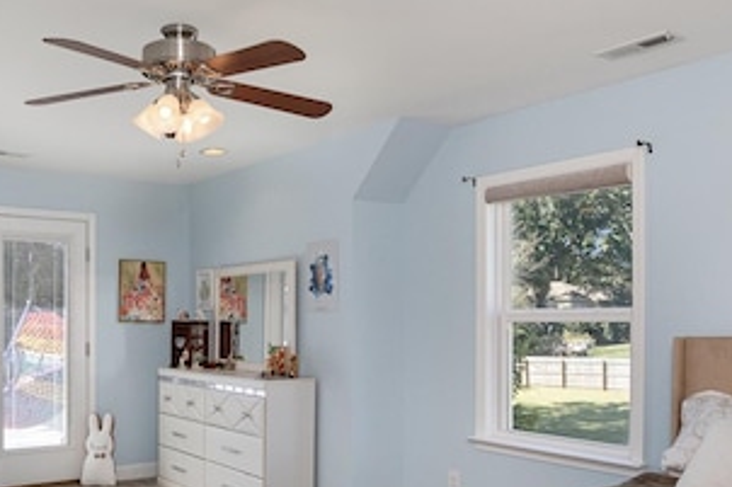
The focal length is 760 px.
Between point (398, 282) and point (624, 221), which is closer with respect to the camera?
point (624, 221)

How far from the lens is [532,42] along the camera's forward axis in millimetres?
3345

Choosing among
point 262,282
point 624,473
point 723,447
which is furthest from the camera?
point 262,282

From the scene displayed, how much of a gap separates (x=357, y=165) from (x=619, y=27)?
1.75 metres

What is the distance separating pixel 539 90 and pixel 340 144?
4.09ft

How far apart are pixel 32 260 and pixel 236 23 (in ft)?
11.2

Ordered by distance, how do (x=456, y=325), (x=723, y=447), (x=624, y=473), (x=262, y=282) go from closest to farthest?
(x=723, y=447)
(x=624, y=473)
(x=456, y=325)
(x=262, y=282)

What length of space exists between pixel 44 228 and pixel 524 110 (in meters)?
3.50

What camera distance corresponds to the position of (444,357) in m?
4.59

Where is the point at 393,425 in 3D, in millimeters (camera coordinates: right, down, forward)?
(154, 1136, 4757)

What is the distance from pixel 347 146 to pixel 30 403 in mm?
3041

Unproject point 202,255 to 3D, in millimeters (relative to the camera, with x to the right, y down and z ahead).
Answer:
(-1347, 100, 6089)

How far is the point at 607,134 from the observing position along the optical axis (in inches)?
158

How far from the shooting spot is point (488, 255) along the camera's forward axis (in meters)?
4.45

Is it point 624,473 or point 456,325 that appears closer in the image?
point 624,473

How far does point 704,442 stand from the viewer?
2.93 m

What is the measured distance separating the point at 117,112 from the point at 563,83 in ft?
7.39

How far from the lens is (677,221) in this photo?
12.2ft

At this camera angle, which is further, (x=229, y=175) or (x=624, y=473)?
(x=229, y=175)

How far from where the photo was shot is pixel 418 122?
14.7ft

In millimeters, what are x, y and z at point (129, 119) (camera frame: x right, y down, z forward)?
(-1346, -702, 4211)

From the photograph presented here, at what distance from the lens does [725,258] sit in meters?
3.57

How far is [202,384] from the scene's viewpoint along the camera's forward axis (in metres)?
5.14
